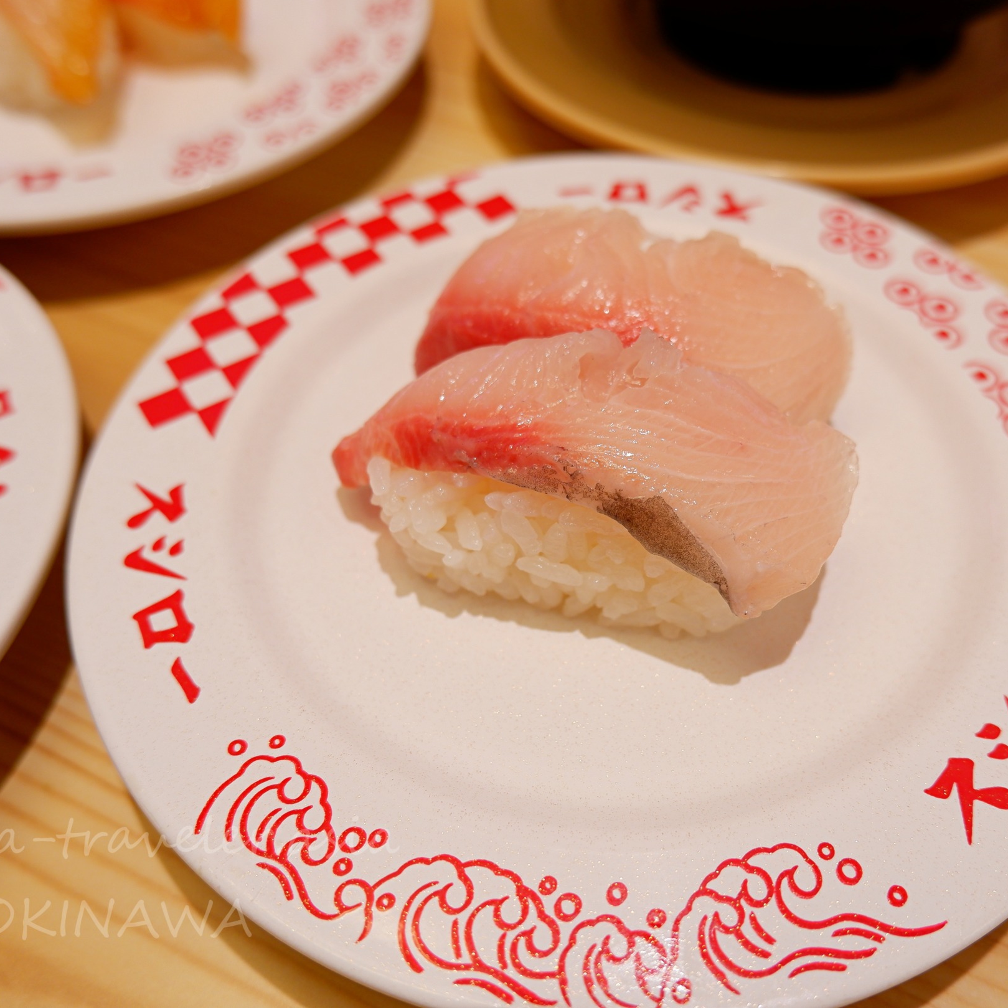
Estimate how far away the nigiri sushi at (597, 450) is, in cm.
13.4
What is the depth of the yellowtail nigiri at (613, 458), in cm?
13.4
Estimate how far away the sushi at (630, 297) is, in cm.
15.2
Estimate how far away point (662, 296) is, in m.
0.138
